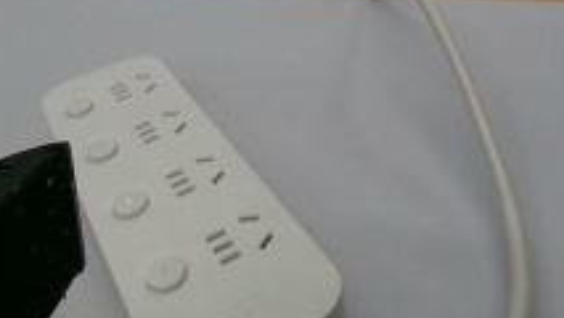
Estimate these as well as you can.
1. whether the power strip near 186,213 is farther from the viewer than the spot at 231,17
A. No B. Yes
A
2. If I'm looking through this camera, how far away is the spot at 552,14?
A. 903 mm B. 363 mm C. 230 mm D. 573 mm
B
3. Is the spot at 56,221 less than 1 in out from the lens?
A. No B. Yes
A
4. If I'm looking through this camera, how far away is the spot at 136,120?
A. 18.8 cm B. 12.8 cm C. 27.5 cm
C
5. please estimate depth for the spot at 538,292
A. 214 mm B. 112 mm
A
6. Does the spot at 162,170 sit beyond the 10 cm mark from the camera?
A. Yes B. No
A
